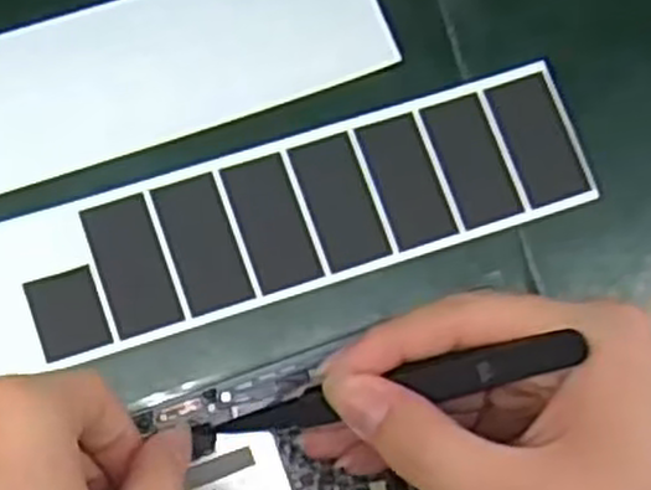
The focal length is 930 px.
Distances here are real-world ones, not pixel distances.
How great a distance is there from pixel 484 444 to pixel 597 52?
0.647 feet

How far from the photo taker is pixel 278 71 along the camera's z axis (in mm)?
356

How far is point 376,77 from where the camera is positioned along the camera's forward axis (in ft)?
1.187

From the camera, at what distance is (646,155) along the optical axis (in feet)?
1.246

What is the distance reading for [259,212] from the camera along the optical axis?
13.51 inches

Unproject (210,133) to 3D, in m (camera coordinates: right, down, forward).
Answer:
(-0.044, -0.042, 0.349)

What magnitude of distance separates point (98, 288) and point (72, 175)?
0.149 ft

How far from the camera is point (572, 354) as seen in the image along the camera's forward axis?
0.251 m

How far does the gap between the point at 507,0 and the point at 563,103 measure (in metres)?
0.046

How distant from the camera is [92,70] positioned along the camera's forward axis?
0.345 meters

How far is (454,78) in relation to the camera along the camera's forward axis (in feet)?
1.220

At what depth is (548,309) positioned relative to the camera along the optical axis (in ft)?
0.837

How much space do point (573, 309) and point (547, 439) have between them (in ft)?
0.114

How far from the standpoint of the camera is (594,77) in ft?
1.253

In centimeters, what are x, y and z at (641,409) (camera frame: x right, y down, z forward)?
(8.0, 4.3, 25.1)

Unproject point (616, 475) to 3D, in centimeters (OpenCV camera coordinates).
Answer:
(7.2, 5.8, 24.4)

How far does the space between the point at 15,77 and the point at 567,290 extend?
0.724 ft

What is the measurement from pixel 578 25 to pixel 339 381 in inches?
7.74
